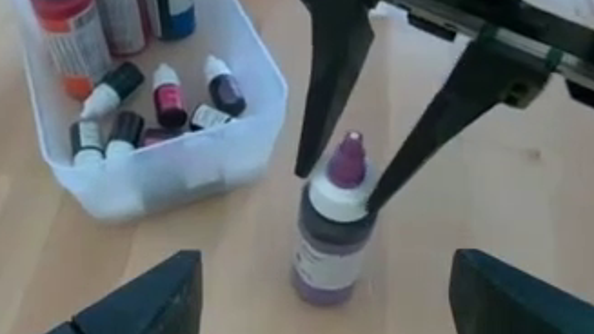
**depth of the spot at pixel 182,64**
40.6 cm

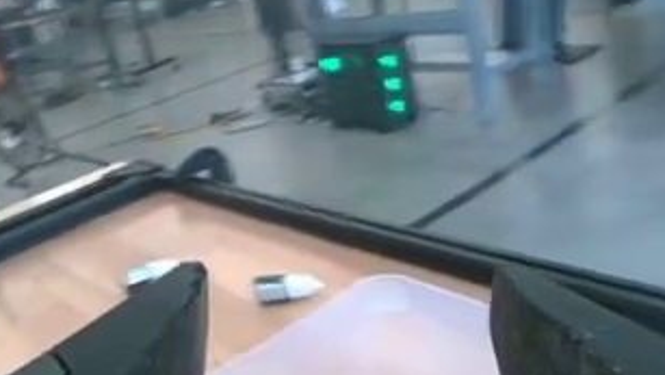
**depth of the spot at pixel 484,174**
298.1 cm

